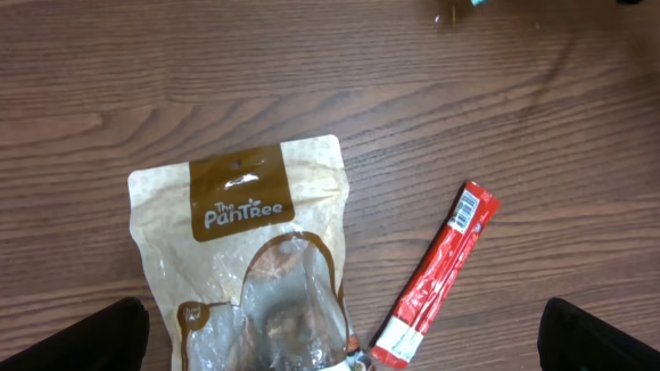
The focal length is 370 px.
For this image, determine the depth of the surface at (468, 2).
~32.2 centimetres
Which is nearer in depth, the surface at (590, 122) or the surface at (115, 140)?
the surface at (115, 140)
Along the viewing direction, how far away is the surface at (237, 343)?
~25.7 centimetres
Range to the surface at (74, 340)?
~7.1 centimetres
